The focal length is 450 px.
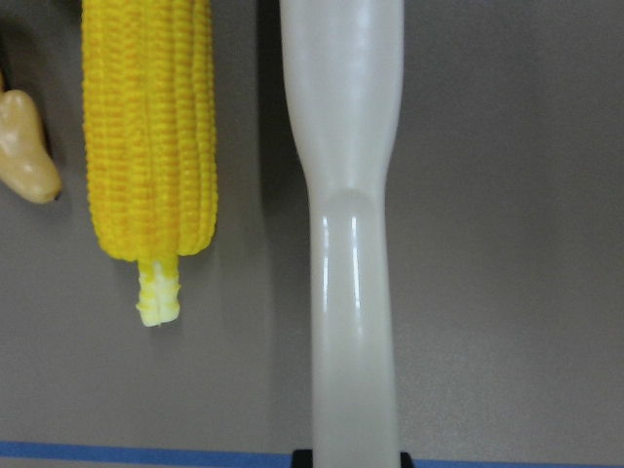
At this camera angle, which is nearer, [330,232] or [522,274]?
[330,232]

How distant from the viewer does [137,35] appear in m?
0.163

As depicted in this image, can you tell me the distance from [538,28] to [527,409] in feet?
0.613

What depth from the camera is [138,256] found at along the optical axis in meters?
0.181

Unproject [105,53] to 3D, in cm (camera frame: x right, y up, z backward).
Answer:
(-7.6, 6.6, -16.5)

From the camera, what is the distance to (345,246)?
0.444 feet

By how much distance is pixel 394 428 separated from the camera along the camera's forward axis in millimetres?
134

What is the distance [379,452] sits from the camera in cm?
13.1

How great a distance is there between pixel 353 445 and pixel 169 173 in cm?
11.6

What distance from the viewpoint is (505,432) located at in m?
0.238

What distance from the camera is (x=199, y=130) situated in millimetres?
180

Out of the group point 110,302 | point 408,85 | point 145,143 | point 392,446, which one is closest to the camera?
point 392,446

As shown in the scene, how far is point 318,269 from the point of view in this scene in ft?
0.451

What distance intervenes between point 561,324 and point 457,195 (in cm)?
8.5

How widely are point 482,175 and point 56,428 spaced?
10.38 inches

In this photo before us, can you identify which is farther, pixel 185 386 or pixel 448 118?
pixel 185 386

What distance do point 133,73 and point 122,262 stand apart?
103 millimetres

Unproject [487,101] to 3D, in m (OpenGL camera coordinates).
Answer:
(0.079, 0.060, -0.206)

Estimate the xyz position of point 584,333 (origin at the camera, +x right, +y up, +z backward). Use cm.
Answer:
(13.6, -5.1, -22.5)

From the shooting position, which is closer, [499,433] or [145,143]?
[145,143]

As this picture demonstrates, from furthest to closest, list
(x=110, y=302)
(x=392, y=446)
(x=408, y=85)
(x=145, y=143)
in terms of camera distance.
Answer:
(x=110, y=302)
(x=408, y=85)
(x=145, y=143)
(x=392, y=446)

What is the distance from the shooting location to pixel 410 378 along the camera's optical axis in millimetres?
234

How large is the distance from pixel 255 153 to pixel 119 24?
3.05 inches
